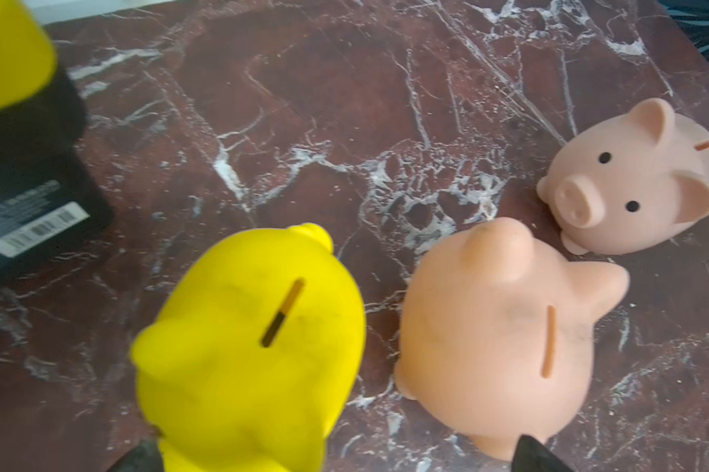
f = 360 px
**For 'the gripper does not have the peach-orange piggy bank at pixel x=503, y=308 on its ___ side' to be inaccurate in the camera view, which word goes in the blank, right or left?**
right

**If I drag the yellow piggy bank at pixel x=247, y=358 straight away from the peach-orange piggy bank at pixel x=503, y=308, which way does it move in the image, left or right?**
left

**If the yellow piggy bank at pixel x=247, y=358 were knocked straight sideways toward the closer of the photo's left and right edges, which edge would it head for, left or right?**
left

